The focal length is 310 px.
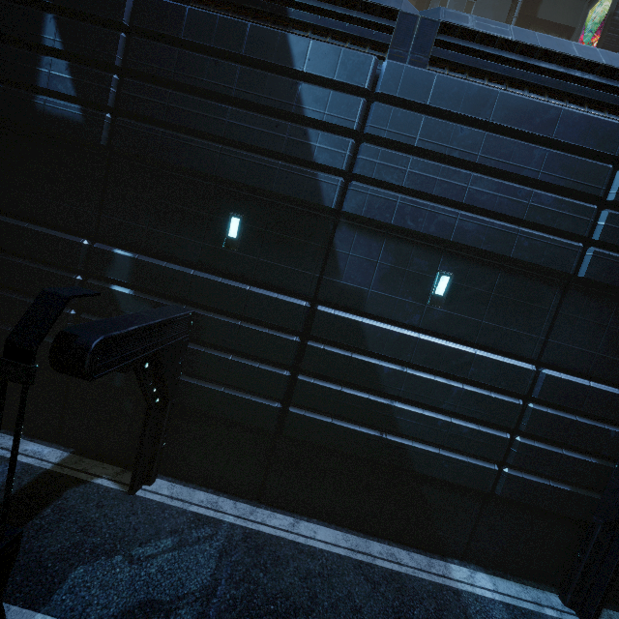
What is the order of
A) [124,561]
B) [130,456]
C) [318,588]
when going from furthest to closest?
[130,456]
[318,588]
[124,561]

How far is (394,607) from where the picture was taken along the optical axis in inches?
274

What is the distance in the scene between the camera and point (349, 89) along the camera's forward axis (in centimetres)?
735

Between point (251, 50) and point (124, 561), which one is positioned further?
point (251, 50)

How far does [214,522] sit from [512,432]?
8.12 meters

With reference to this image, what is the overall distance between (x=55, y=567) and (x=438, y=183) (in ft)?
37.3

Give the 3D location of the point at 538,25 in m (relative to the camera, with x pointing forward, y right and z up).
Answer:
(19.88, 14.69, 18.23)

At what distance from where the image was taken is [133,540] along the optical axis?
22.5 feet

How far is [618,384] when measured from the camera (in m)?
8.19

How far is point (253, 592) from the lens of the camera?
254 inches

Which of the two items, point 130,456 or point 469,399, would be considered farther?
point 130,456

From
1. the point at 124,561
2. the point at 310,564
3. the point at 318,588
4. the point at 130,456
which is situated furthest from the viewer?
the point at 130,456

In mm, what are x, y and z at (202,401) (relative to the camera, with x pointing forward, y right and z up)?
(8320, -2873, -2483)

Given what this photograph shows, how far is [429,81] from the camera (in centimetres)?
718

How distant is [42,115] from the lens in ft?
25.1

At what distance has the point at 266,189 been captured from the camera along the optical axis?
7.62 meters

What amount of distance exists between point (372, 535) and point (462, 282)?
7474mm

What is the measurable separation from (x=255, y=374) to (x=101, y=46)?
8.81 metres

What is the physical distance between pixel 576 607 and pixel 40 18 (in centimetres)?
2000

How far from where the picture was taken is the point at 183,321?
7480 millimetres

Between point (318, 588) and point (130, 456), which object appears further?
point (130, 456)

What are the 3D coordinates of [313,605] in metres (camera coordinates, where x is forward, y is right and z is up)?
(6.52, 0.09, -6.25)

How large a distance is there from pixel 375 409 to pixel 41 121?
36.5 ft
